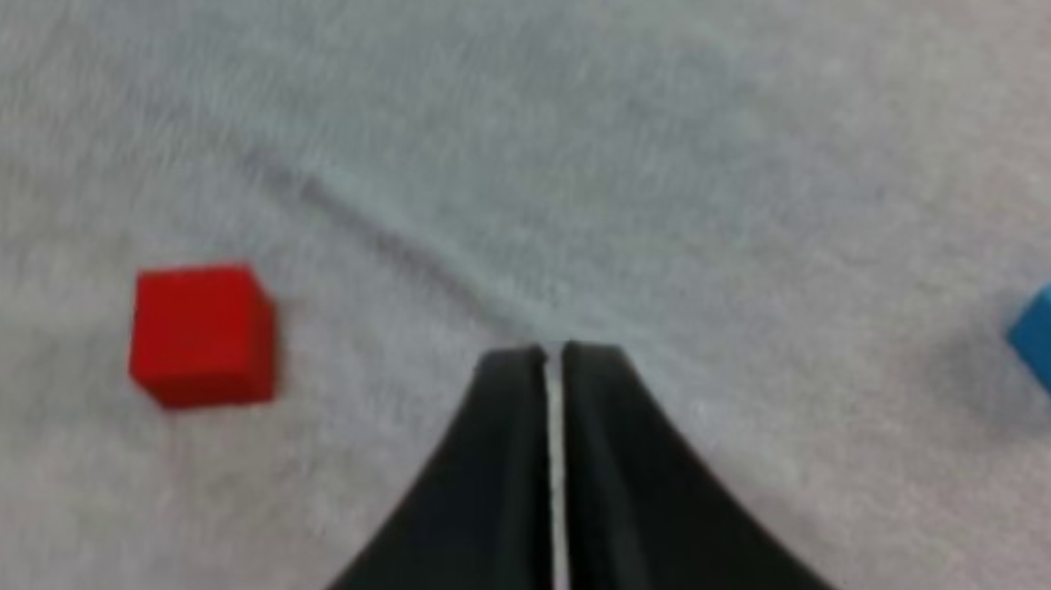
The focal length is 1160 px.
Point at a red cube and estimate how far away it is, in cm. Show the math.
Pixel: (204, 320)
Edge pixels: (132, 336), (275, 336)
Size in pixels = 275 − 132 = 143 px
True size ≈ 4.9 cm
Distance = focal length × true size / size in pixels = 1160 × 4.9 / 143 = 39.7 cm
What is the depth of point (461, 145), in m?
0.460
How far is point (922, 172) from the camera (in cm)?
44.7
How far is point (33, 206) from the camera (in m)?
0.452
